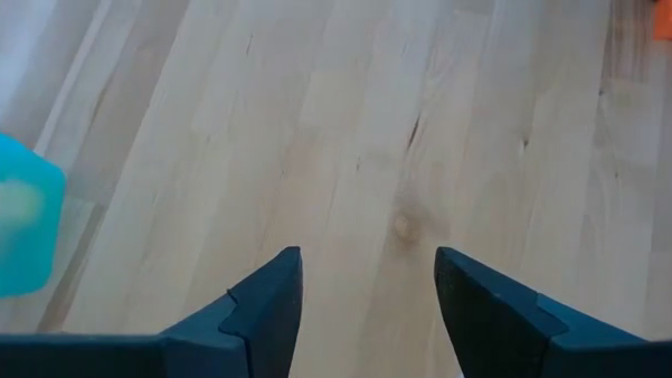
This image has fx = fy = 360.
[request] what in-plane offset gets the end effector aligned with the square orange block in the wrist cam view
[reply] The horizontal and vertical correction to target the square orange block is 10.5 inches to the right and 3.5 inches up.
